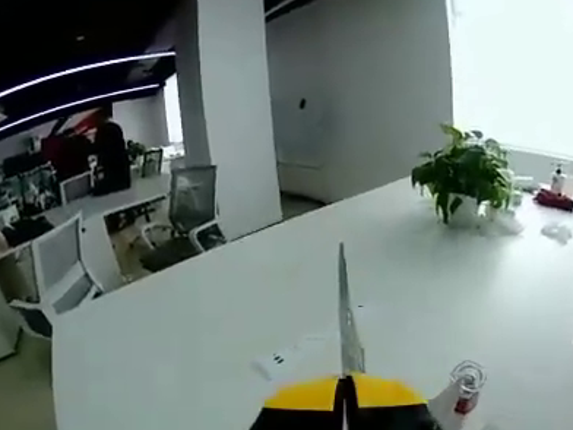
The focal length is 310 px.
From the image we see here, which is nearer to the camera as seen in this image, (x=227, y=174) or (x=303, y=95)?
(x=227, y=174)

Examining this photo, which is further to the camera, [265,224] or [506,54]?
[265,224]

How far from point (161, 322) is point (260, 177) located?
2.49 m

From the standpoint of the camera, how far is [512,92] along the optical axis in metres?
1.76

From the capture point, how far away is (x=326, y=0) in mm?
2784

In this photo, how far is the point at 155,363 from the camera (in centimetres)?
55.4

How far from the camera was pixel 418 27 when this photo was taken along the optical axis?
2146mm

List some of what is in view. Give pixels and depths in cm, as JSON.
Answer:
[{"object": "potted plant", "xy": [462, 174], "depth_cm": 89.3}]

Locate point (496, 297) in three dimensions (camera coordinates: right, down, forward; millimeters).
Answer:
(490, 191, 585)

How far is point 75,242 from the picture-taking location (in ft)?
4.77

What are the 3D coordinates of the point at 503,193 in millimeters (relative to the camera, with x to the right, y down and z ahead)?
(731, -85, 859)

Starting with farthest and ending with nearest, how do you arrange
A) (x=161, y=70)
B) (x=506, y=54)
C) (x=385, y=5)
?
(x=161, y=70), (x=385, y=5), (x=506, y=54)

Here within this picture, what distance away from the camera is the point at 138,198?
2228 mm

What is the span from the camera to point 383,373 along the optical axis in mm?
464

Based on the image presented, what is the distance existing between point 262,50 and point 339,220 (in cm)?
232.6

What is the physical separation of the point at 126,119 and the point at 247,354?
5.91 m

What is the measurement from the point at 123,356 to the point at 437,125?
2.63m

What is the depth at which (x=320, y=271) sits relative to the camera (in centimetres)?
83.7
